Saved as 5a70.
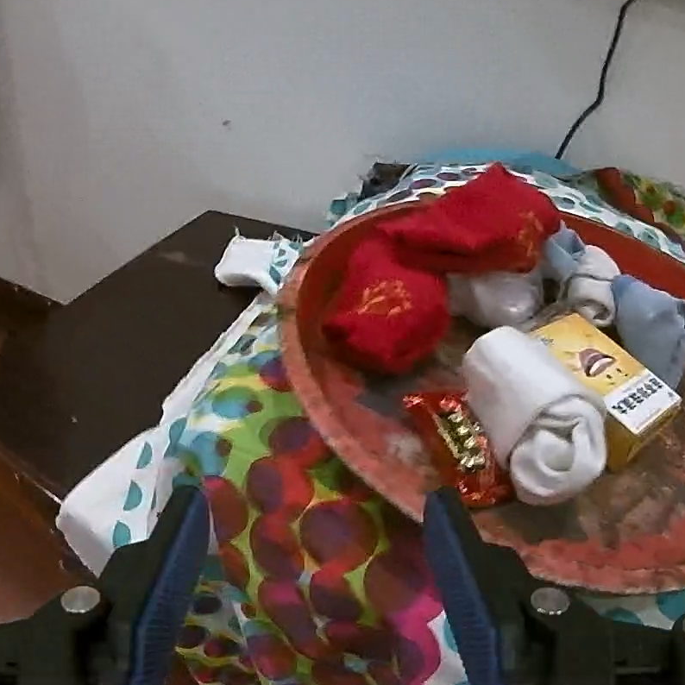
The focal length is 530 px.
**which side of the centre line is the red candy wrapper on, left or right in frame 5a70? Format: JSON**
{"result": "right"}

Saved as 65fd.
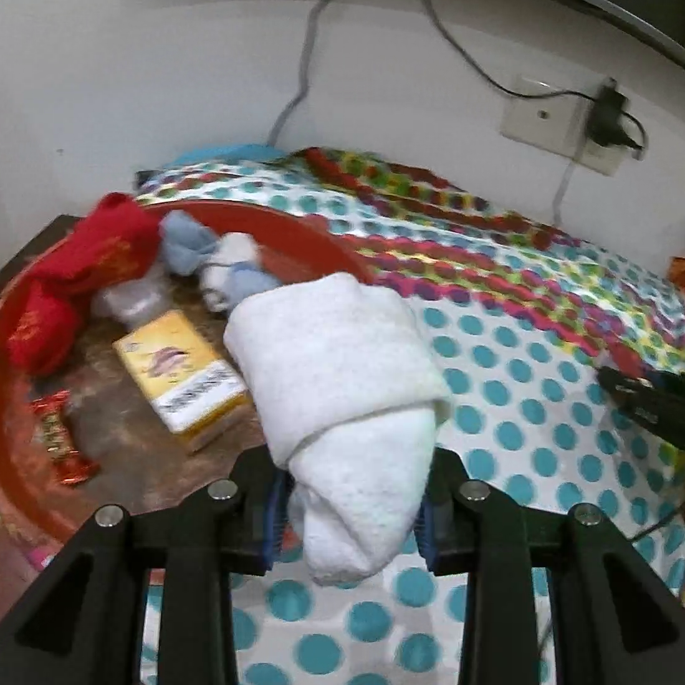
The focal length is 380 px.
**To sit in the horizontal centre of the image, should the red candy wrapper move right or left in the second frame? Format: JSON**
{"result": "right"}

